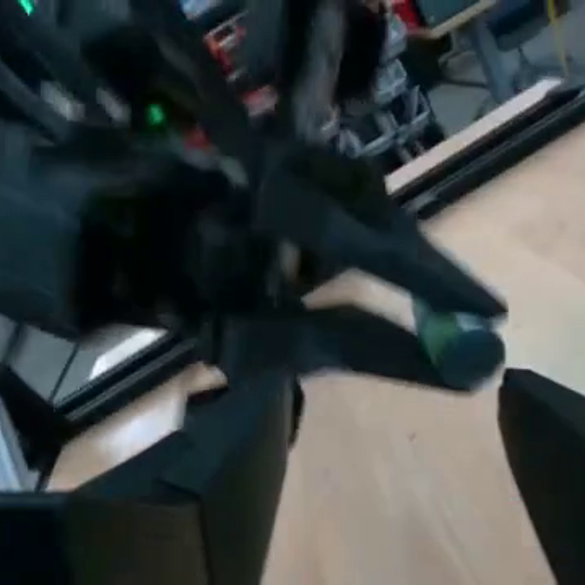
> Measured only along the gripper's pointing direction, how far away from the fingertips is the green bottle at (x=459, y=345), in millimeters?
31 millimeters.
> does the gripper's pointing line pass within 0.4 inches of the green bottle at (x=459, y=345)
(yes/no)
No.
